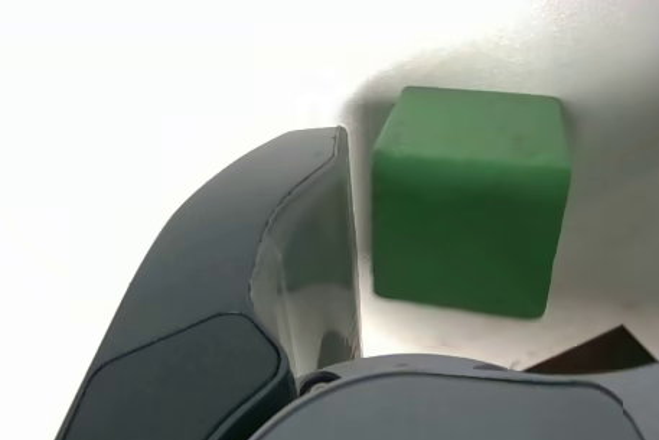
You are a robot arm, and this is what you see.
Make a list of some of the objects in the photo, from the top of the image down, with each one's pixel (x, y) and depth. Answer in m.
1. green cube: [470, 188], 0.112 m
2. dark brown object: [616, 349], 0.174 m

